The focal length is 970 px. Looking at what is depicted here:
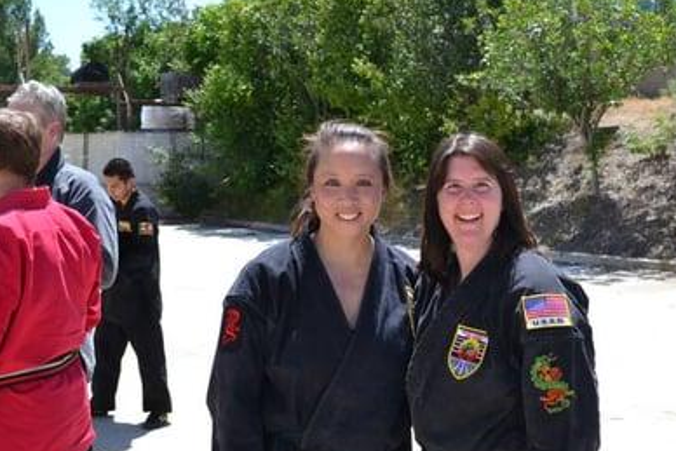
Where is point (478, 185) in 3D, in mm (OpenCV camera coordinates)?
(343, -98, 2345)

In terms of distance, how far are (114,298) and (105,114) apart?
126 ft

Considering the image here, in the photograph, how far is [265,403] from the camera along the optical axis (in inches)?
93.7

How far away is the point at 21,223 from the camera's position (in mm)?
2810

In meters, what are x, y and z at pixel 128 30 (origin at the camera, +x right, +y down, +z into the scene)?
(-9.43, -8.79, 44.34)

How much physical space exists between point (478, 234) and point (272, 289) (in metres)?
0.52

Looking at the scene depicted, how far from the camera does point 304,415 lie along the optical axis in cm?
235

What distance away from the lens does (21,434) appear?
2888mm

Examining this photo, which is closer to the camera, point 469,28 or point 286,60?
point 469,28

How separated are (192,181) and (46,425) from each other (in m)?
24.2

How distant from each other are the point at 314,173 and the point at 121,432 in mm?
4080

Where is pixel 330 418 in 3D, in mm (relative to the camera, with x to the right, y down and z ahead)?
(-18, 461, 2308)

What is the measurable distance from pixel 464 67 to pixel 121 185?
45.3 feet

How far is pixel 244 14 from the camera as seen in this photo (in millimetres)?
25201

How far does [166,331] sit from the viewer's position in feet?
32.6

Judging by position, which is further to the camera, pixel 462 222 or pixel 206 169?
pixel 206 169

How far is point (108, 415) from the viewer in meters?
6.52

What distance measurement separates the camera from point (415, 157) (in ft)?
67.8

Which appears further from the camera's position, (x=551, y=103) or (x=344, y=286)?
(x=551, y=103)

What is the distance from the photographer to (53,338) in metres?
2.89

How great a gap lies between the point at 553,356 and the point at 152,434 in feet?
14.6

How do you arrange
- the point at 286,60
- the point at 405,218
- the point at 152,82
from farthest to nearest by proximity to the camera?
1. the point at 152,82
2. the point at 286,60
3. the point at 405,218

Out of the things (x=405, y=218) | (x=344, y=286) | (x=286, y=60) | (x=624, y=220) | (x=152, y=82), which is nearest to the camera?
(x=344, y=286)
